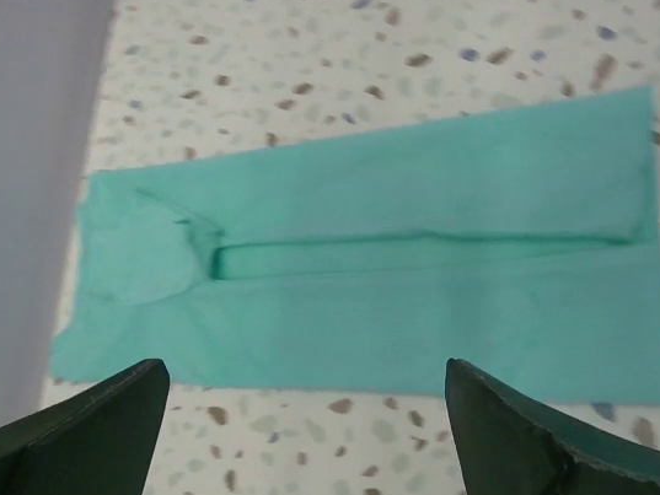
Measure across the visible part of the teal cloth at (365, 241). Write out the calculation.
Real size ≈ 22.9 cm
Opposite edges: (365, 134), (365, 389)
Size in pixels = 389 - 134 = 255 px
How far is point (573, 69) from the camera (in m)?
0.372
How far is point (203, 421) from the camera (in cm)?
44.4
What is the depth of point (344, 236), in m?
0.423
